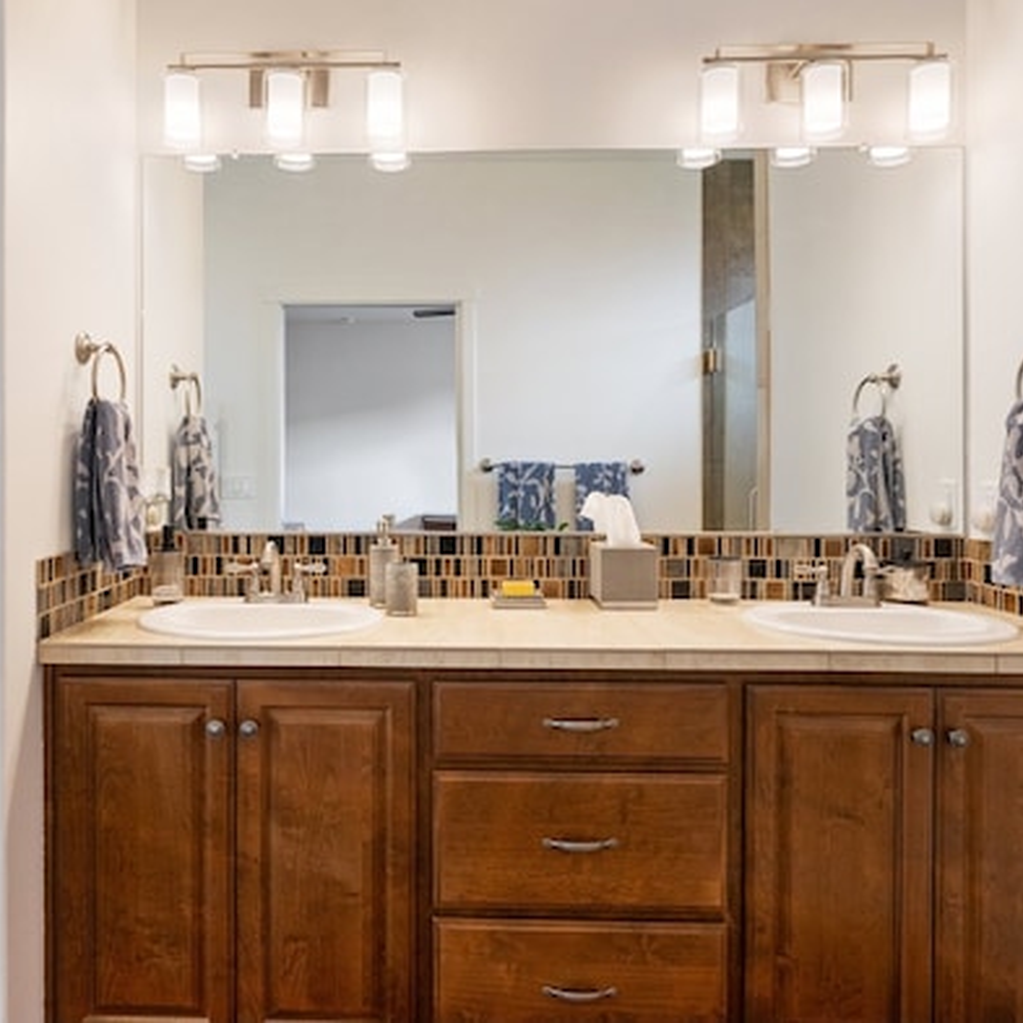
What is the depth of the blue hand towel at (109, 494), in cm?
197.2
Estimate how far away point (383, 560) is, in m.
2.268
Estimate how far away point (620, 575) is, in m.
2.227
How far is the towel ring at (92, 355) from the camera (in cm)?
209.0
